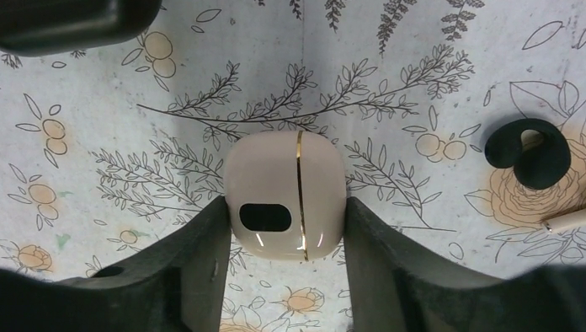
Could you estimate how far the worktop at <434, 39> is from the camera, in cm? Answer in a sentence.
In camera coordinates, the worktop at <434, 39> has a depth of 11.9cm.

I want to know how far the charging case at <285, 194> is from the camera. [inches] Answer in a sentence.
Along the camera's viewing axis, the charging case at <285, 194> is 4.9in out.

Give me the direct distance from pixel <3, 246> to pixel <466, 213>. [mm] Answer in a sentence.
The Euclidean distance from pixel <3, 246> to pixel <466, 213> measures 223mm.

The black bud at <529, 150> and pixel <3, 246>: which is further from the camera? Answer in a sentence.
Given the black bud at <529, 150> and pixel <3, 246>, the farther one from the lens is pixel <3, 246>.

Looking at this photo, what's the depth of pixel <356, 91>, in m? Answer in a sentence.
Pixel <356, 91> is at a depth of 0.130m.

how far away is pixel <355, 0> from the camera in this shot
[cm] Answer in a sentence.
Pixel <355, 0> appears at a camera distance of 11.6cm.

